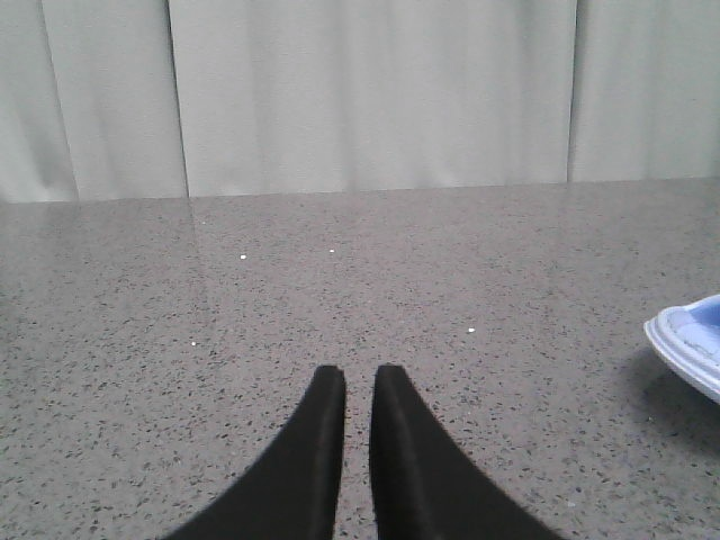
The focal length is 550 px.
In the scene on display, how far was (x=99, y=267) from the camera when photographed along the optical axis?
442 mm

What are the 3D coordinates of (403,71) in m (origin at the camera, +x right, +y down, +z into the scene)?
(0.046, -0.192, 0.607)

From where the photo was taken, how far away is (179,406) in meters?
0.273

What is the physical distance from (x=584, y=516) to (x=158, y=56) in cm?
54.9

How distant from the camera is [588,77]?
61.1cm

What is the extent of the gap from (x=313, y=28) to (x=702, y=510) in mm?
520

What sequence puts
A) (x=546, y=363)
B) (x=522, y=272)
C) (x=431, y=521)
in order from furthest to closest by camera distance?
1. (x=522, y=272)
2. (x=546, y=363)
3. (x=431, y=521)

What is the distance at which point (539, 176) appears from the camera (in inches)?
25.65

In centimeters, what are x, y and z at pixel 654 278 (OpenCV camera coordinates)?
(20.8, 2.2, 39.8)

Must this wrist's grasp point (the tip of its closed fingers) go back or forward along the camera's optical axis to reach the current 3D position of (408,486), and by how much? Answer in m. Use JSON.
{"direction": "back", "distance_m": 0.044}

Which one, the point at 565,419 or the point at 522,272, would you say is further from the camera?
the point at 522,272

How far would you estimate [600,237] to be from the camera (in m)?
0.474

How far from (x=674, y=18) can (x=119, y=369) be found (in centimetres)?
64.5

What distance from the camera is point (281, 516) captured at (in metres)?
0.065

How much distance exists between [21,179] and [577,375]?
1.976 feet

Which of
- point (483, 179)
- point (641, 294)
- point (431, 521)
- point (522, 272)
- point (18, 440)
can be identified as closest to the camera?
point (431, 521)

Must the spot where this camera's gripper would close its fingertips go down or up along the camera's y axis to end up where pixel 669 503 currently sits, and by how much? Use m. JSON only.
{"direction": "down", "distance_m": 0.063}

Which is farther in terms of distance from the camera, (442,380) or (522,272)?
(522,272)

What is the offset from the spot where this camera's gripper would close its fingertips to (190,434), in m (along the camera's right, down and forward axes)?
(-0.077, 0.052, 0.137)

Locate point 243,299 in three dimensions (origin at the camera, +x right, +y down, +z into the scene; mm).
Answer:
(-81, 36, 382)

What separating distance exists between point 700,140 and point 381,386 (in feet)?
2.284

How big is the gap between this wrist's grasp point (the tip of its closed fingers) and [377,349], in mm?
203

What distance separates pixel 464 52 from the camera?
1.951 feet

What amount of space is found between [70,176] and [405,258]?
15.85 inches

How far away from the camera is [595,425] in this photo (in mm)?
252

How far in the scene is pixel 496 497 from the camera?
2.80 inches

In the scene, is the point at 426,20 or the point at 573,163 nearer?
the point at 426,20
